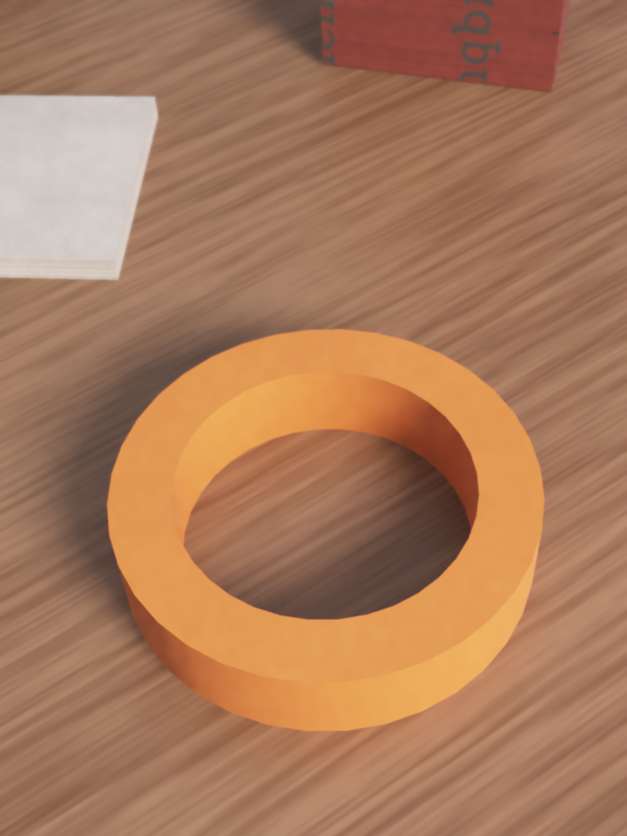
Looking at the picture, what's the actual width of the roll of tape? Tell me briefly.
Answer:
104 mm
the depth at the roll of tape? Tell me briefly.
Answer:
274 mm, roughly.
